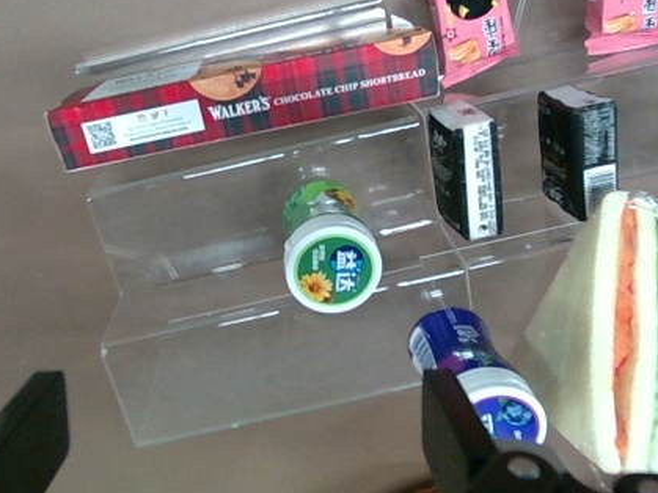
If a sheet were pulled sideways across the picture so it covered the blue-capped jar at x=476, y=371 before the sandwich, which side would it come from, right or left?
left
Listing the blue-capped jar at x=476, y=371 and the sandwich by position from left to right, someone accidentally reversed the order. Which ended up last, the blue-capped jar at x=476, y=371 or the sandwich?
the blue-capped jar
